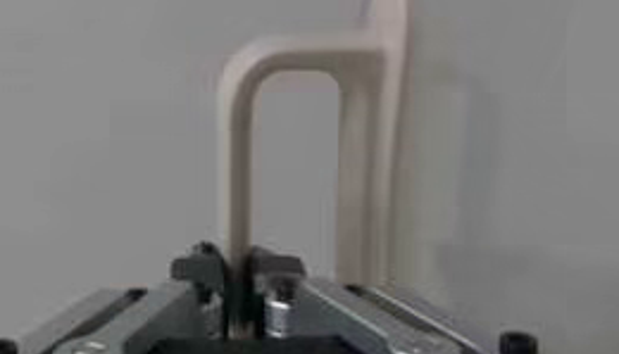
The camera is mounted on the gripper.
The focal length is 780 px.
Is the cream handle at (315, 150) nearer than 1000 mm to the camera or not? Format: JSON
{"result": true}
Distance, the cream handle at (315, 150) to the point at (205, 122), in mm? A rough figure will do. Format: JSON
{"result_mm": 81}
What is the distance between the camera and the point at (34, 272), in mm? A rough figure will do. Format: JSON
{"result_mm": 597}
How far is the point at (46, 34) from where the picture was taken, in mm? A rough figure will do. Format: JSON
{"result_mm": 533}
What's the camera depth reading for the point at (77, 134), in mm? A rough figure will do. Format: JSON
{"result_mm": 559}
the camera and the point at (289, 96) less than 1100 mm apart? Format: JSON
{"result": true}
